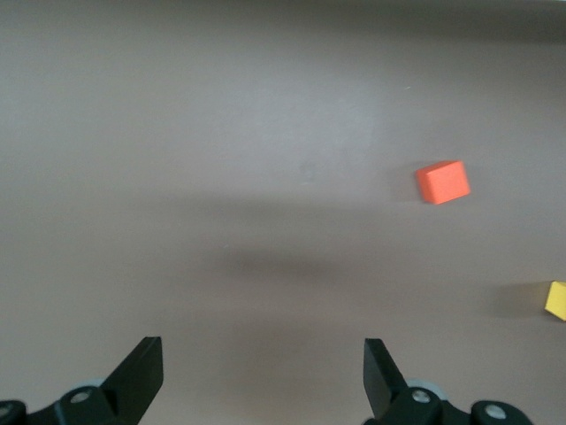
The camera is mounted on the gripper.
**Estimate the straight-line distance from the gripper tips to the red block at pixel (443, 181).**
roughly 16.0 in

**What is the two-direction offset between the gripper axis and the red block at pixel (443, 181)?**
9.1 in right / 3.3 in up

